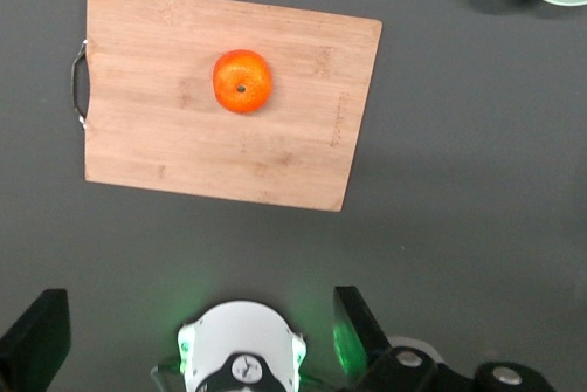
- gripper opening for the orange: 6.2 cm
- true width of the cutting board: 32.4 cm
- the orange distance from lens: 47.1 cm
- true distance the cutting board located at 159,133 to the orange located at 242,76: 14.1 cm
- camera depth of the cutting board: 55.2 cm
